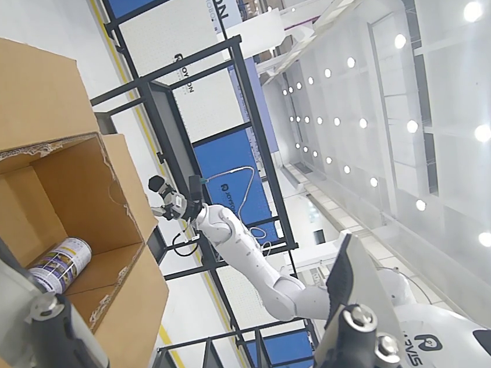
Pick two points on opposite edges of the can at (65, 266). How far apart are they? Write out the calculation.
Real span ≈ 6.3 cm
Edges: (51, 250), (76, 277)
Span in pixels = √((76 − 51)² + (277 − 250)²) = 37 px
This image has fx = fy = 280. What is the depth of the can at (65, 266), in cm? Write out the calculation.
Depth = focal length × real span ÷ span in pixels = 280 × 6.3 ÷ 37 = 47.7 cm
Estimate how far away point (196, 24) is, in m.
2.686
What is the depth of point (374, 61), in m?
4.470
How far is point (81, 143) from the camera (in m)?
0.505
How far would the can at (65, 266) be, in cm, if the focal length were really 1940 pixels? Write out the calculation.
Depth = focal length × real span ÷ span in pixels = 1940 × 6.3 ÷ 37 = 330.3 cm
